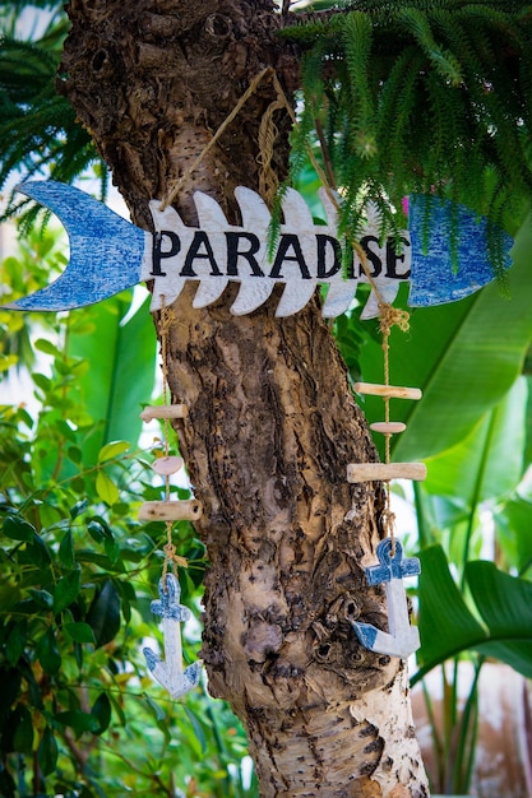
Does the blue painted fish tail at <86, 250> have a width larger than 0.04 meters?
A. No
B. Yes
B
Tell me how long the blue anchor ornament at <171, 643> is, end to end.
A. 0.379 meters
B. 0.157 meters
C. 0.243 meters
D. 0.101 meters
D
